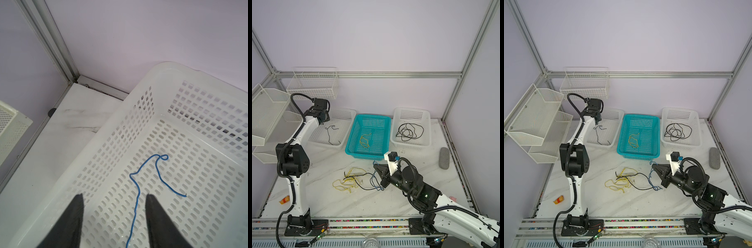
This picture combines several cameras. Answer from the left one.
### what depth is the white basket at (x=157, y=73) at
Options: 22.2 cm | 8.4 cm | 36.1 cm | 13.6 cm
22.2 cm

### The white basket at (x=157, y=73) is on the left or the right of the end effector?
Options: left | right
right

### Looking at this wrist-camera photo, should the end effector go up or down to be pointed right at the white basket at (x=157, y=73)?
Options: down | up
up

